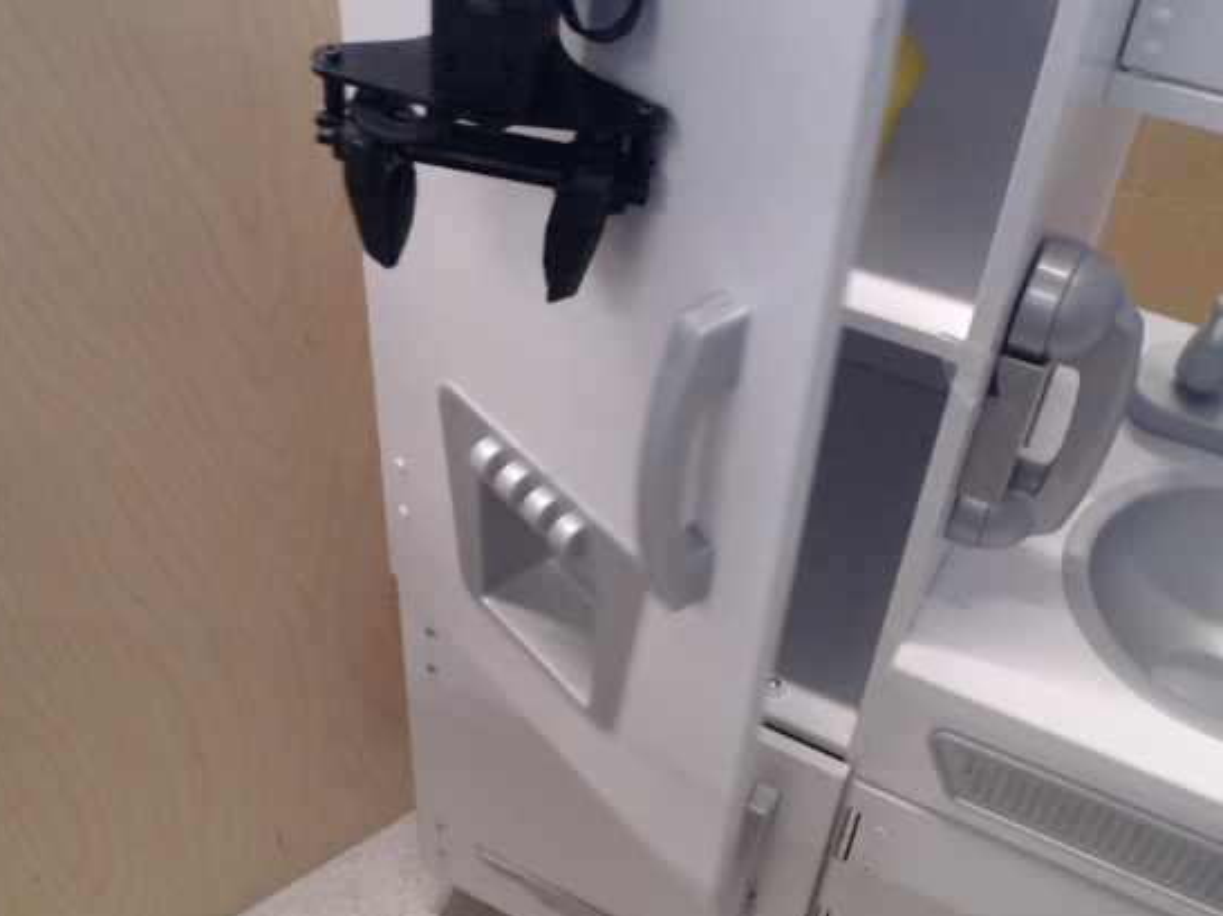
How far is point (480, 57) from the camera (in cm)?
36.6
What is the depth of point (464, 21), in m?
0.358
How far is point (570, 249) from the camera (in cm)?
41.0
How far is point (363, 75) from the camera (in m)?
0.387
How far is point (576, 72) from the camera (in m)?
0.393
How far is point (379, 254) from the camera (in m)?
0.431
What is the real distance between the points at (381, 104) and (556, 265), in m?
0.070
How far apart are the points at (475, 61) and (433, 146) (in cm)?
3.9
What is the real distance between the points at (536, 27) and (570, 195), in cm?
5.1
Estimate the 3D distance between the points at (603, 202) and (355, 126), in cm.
7.6
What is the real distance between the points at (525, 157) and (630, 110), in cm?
3.4
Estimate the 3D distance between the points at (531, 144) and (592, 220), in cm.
2.9
